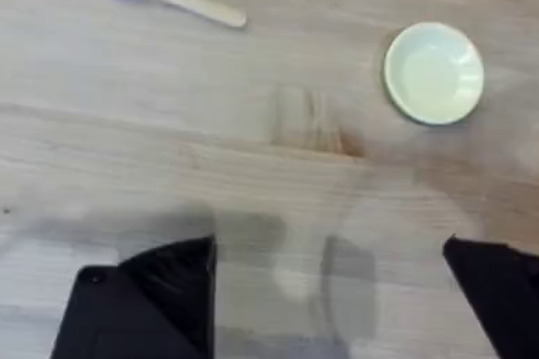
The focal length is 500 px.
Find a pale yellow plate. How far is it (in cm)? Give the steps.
Position in the image: (434, 69)
Endpoints: (433, 22), (433, 124)
Size in pixels = 124 - 22 = 102 px
True size ≈ 8.0 cm
Depth = focal length × true size / size in pixels = 500 × 8.0 / 102 = 39.2 cm
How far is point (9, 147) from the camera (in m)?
0.349
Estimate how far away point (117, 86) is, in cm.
36.3
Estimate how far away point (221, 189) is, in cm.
36.7
